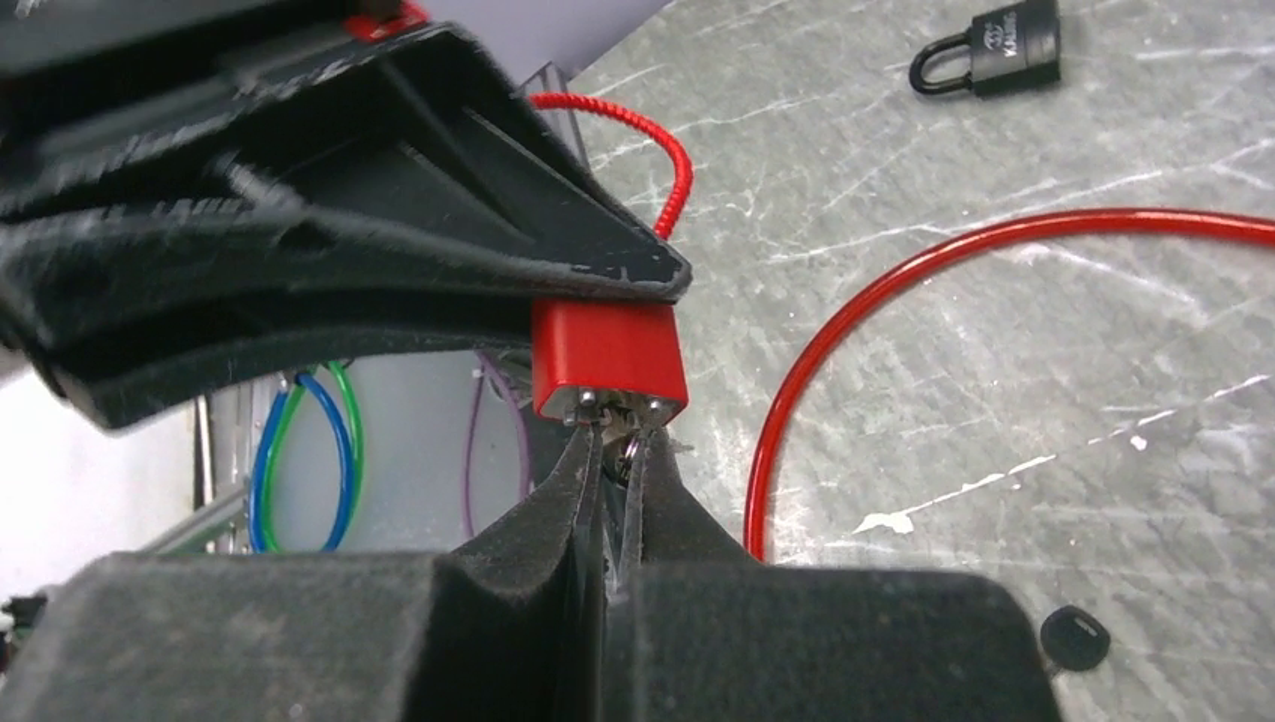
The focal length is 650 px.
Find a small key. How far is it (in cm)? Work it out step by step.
Position in the image: (1074, 632)
Edges: (1068, 605), (1081, 671)
Apparent span = sqrt((1081 - 1068)^2 + (671 - 605)^2) = 67 px
Actual span: about 3.1 cm
Depth = focal length * actual span / apparent span = 650 * 3.1 / 67 = 30.1 cm
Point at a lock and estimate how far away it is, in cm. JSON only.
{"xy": [1011, 38], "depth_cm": 39.7}
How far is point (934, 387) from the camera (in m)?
0.390
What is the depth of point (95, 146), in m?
0.103
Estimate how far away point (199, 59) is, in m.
0.120
